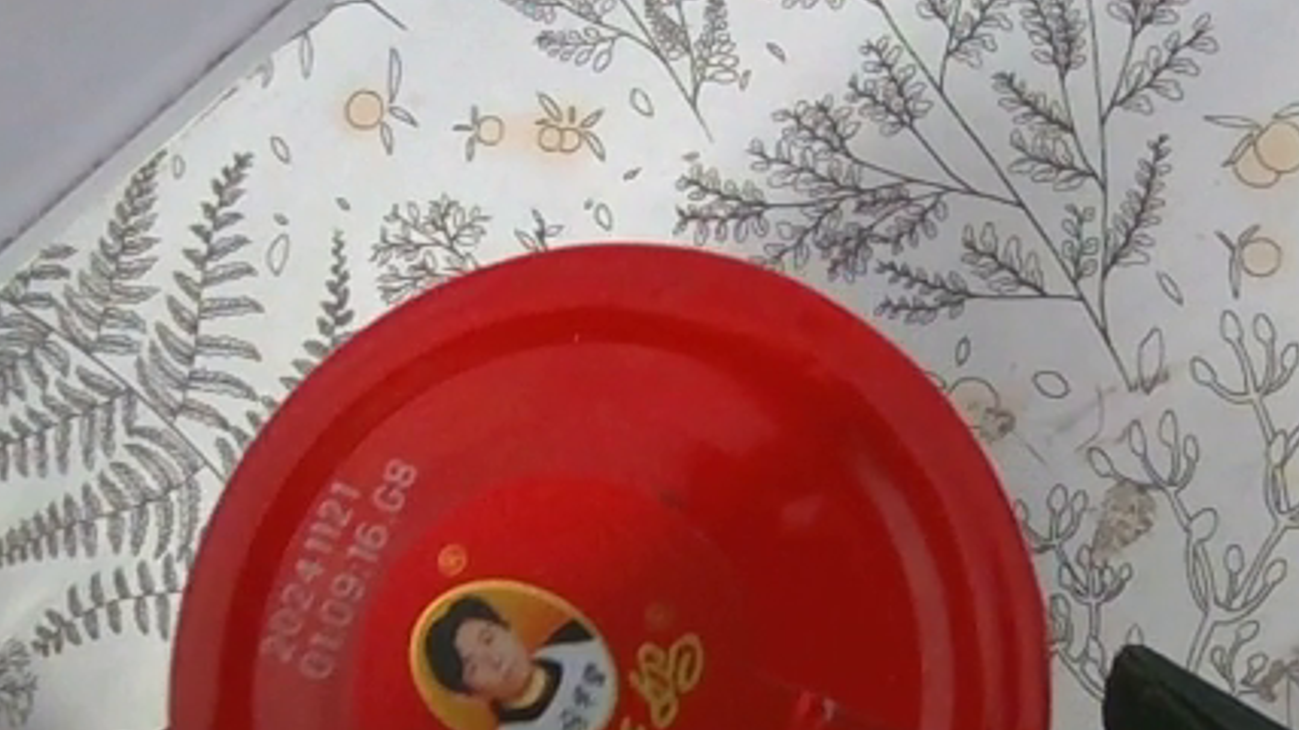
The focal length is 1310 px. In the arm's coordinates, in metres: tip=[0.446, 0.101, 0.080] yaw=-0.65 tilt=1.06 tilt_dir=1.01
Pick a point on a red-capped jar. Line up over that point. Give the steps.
Red-capped jar: at (616, 655)
Spot straight below the gripper: (741, 669)
Offset right in the image ≈ 0.002 m
Offset up in the image ≈ -0.002 m
Image right, in the arm's axes = (cos(yaw), sin(yaw)) = (cos(-0.65), sin(-0.65)) = (0.796, -0.605)
Image up, in the arm's axes = (-sin(yaw), cos(yaw)) = (0.605, 0.796)
Move = offset right × image right + offset up × image up = 0.002 × (0.796, -0.605) + (-0.002) × (0.605, 0.796) = (0.000, -0.003) m
New position = tip + move = (0.446, 0.101) + (0.000, -0.003) = (0.446, 0.098) m
Length of the move = √(0.000² + (-0.003)²) = 0.003 m
Lined up before moving (within 0.02 m)? 0.003 < 0.02, so yes
